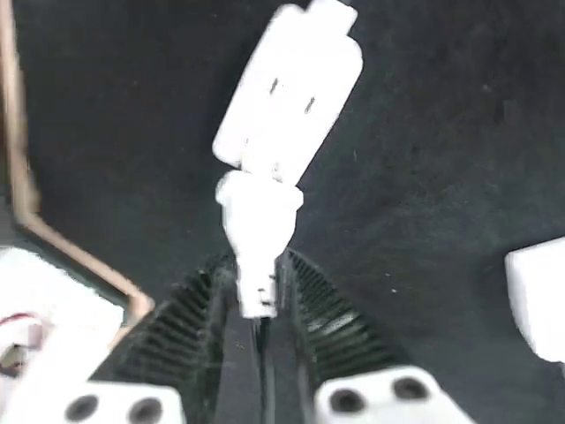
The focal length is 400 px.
- Camera distance of the surface at x=341, y=128? No need to be exact.
- The depth is 0.14 m.
- Find the distance between the outlet socket at x=292, y=85 and the camera. No need to be exact.
- The camera is 0.12 m from the outlet socket at x=292, y=85.
- Estimate depth: the surface at x=537, y=28. No need to be exact.
- It's roughly 0.13 m from the lens.
- Which of the surface at x=170, y=283 or the surface at x=466, y=194 is the shorter distance from the camera?
- The surface at x=466, y=194.
- Say the depth of the surface at x=514, y=286. No need to be exact.
- 0.17 m from the camera.
- Determine whether the surface at x=86, y=268 is located at a distance greater than 0.1 m from the camera. True or false?
- true
- Compute the depth of the surface at x=151, y=216 in camera coordinates. No need to be exact.
- The camera is 0.16 m from the surface at x=151, y=216.
